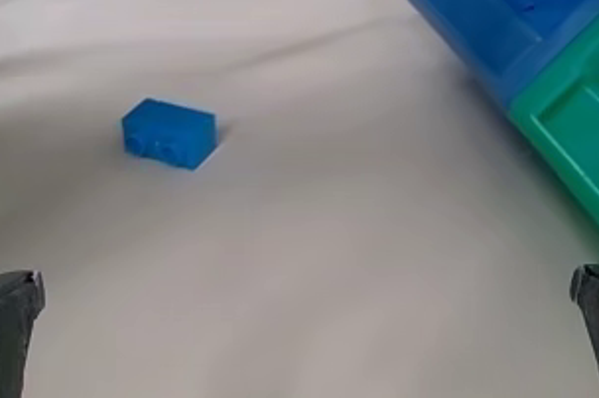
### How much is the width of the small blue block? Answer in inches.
0.9

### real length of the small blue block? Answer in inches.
1.5

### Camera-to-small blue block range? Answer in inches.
11.7

